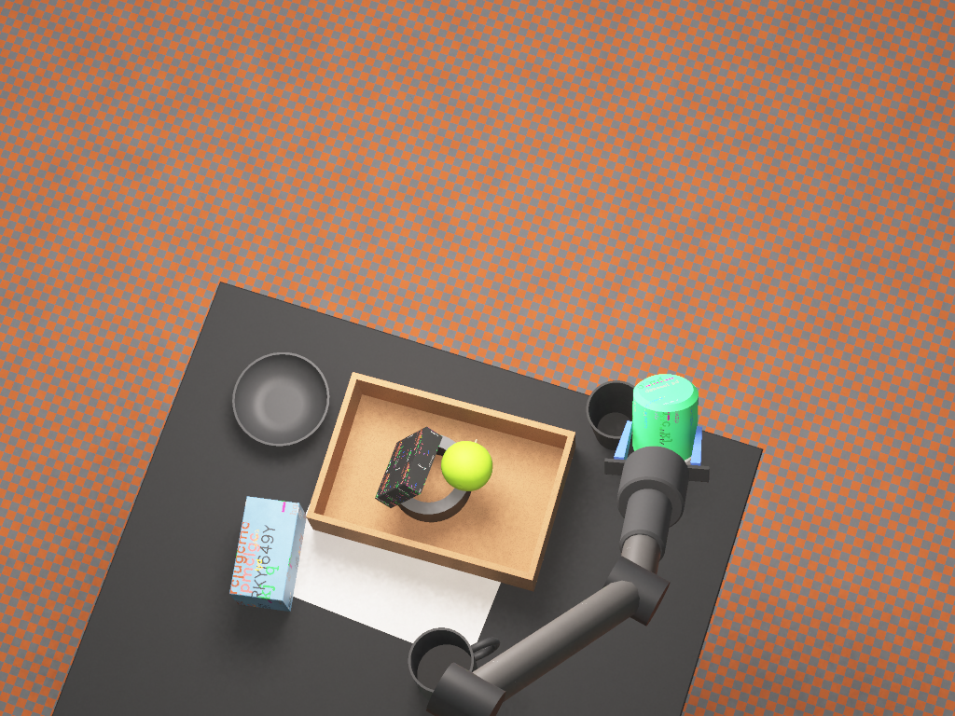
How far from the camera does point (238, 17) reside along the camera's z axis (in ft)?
12.231

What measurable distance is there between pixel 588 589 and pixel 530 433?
0.215 meters

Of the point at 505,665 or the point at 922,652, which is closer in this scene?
the point at 505,665

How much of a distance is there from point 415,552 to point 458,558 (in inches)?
2.65

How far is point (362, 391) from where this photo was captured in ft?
9.399

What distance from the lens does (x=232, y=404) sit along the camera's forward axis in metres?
2.856

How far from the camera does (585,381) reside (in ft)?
11.512

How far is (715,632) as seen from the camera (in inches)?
133.10

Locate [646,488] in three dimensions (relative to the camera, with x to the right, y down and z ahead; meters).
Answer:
(0.185, 0.142, 2.370)

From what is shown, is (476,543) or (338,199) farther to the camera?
(338,199)

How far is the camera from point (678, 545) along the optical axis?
2806 millimetres

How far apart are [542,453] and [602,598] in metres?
0.657

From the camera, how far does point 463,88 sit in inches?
144.46

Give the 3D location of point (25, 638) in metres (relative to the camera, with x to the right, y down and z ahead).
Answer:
(-0.714, 0.443, 3.430)

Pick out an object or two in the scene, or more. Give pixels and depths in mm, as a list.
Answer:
- box [408,467]: 2715 mm
- jar [666,414]: 2458 mm

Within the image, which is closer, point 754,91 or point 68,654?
point 68,654

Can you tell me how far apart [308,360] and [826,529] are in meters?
0.987

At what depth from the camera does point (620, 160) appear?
3.617 metres
